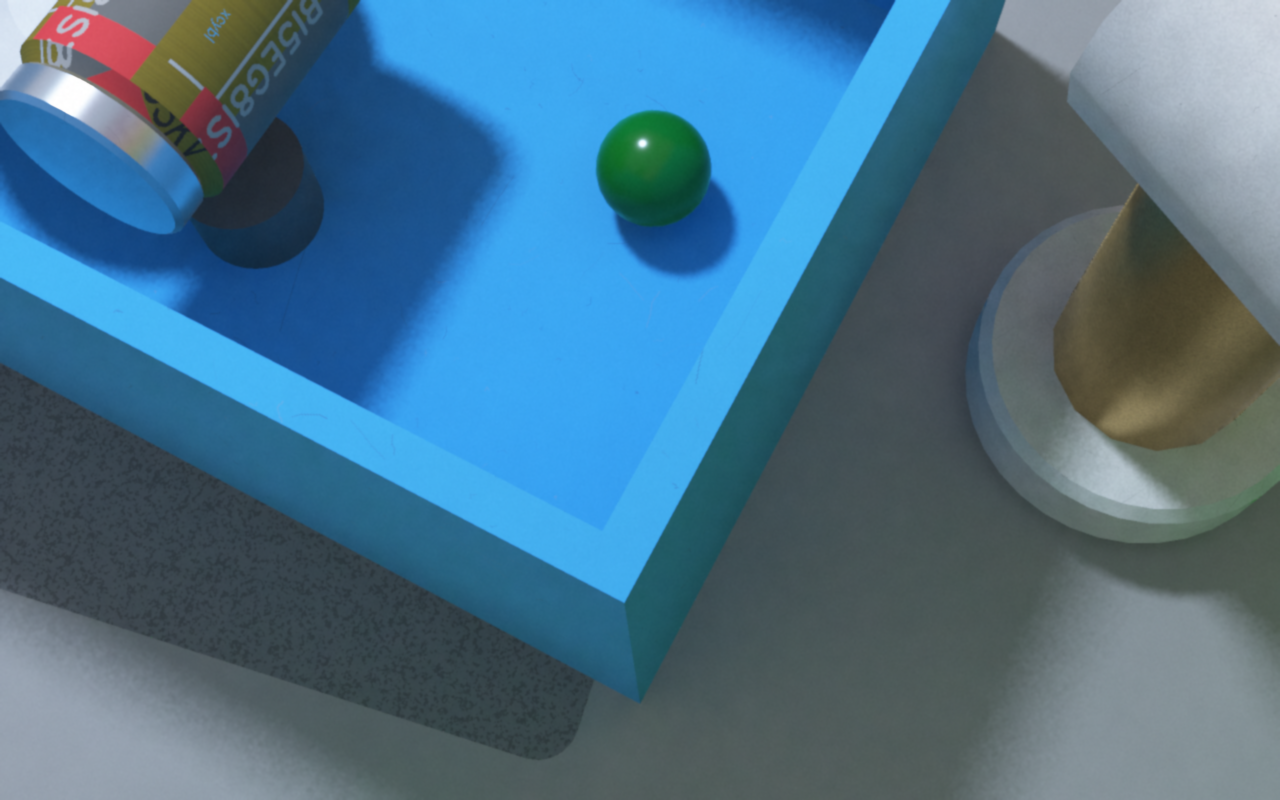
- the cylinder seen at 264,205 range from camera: 57 cm
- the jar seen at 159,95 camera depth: 48 cm
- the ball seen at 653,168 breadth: 4 cm
